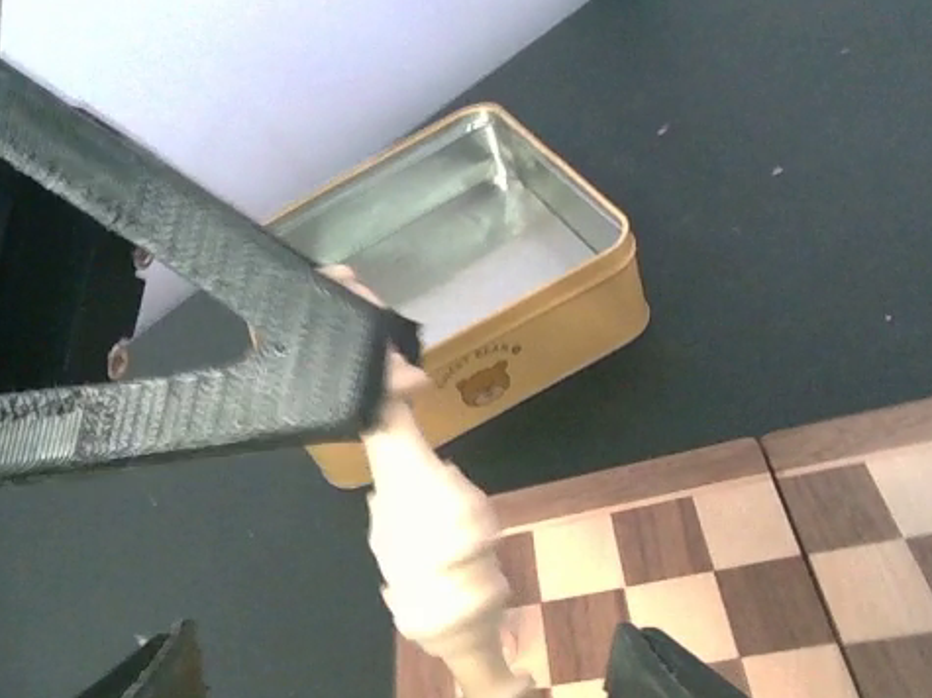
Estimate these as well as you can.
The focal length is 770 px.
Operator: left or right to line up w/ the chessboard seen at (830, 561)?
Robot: right
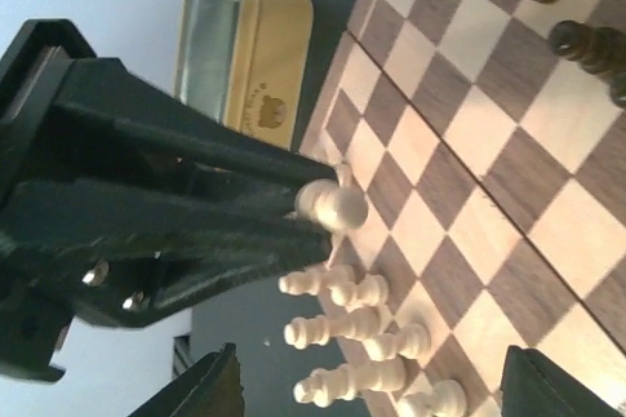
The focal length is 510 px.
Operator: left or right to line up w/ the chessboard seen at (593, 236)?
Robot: right
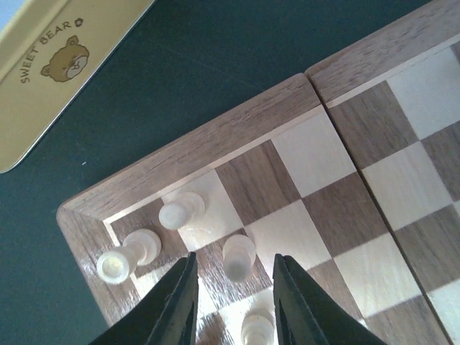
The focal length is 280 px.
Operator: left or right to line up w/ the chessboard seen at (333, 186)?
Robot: right
